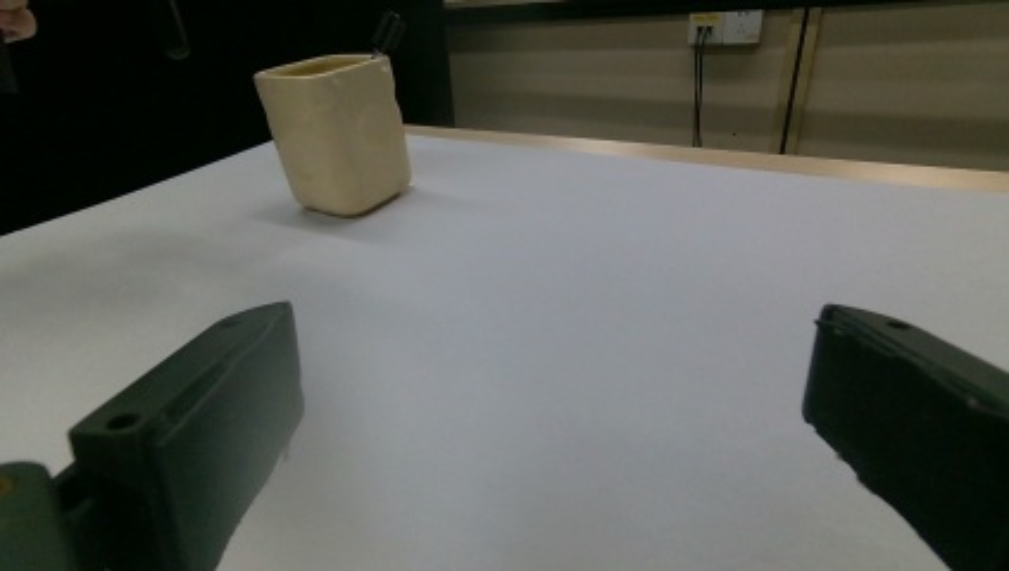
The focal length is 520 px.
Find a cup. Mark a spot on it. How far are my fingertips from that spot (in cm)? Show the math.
Where the fingertips would meet: pixel (544, 314), depth: about 11.2 cm
Cup: pixel (334, 132), depth: about 37.0 cm
Forward = object depth - fingertip depth = 37.0 - 11.2 = 25.8 cm
Right of the fingertips: about -13.0 cm
Down from the fingertips: about -11.6 cm
Total distance = sqrt(forward^2 + right^2 + down^2) = sqrt(25.8^2 + (-13.0)^2 + (-11.6)^2) = 31.1 cm
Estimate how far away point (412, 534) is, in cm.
17.4
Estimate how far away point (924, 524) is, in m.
0.07
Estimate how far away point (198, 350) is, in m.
0.07
